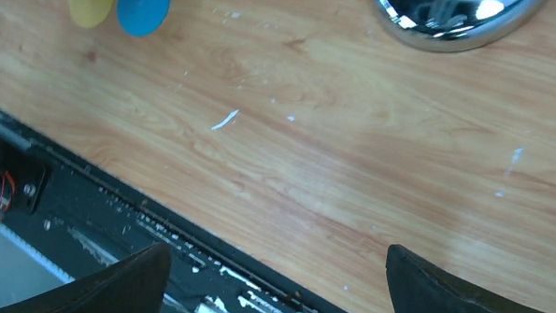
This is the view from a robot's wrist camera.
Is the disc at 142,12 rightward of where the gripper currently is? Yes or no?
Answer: no
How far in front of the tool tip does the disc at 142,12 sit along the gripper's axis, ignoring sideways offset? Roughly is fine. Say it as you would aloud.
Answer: thirty-five centimetres
